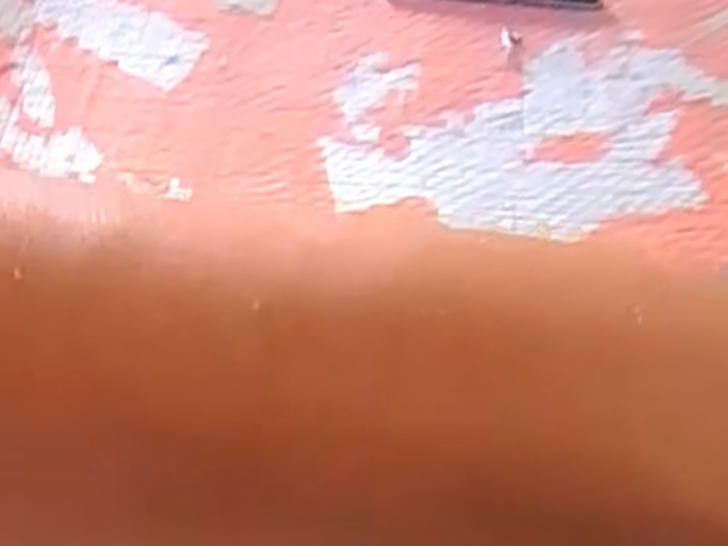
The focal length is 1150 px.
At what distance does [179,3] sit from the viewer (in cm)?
50.8

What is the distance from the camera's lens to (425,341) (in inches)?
5.34

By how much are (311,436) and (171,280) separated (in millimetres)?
25

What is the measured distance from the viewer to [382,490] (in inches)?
5.54

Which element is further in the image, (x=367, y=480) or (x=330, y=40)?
(x=330, y=40)

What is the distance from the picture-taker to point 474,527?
147 mm

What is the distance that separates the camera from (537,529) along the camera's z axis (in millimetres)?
145

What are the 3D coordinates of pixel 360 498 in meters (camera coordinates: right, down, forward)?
(0.000, 0.028, 0.142)

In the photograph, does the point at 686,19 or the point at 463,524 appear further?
the point at 686,19

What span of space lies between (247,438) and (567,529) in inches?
1.63

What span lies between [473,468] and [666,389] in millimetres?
24

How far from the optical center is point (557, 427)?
13.5cm

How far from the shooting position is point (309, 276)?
139 millimetres

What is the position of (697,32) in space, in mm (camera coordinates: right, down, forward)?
(134, -97, 477)

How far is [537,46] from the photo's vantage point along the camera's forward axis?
18.74 inches

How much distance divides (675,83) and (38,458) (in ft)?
1.189

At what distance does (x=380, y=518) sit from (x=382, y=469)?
0.037 ft

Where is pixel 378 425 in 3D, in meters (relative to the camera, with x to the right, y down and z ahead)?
(0.002, 0.018, 0.135)

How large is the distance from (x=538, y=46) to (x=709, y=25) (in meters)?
0.070

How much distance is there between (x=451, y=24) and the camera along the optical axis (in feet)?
1.601

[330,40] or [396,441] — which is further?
[330,40]
